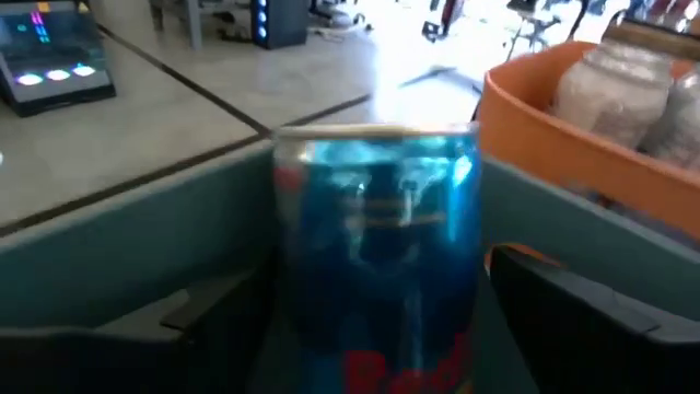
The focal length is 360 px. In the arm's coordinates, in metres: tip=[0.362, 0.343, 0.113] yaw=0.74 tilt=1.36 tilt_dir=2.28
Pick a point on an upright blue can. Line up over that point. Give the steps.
Upright blue can: pixel (377, 246)
Going straight down, the gripper lands at: (386, 262)
Error right in the picture ≈ -0.006 m
Error up in the picture ≈ -0.015 m, after correcting for the viewing angle (in raw pixels, the point is above the landing spot)
Picture right, in the arm's axes = (cos(yaw), sin(yaw)) = (cos(0.74), sin(0.74)) = (0.738, 0.674)
Picture up, in the arm's axes = (-sin(yaw), cos(yaw)) = (-0.674, 0.738)
Move = error right * picture right + error up * picture up = -0.006 * (0.738, 0.674) + (-0.015) * (-0.674, 0.738) = (0.006, -0.015) m
New position = tip + move = (0.362, 0.343) + (0.006, -0.015) = (0.368, 0.328) m
Distance to move = sqrt(0.006^2 + (-0.015)^2) = 0.016 m
Lined up already (within 0.02 m)? 0.016 < 0.02, so yes
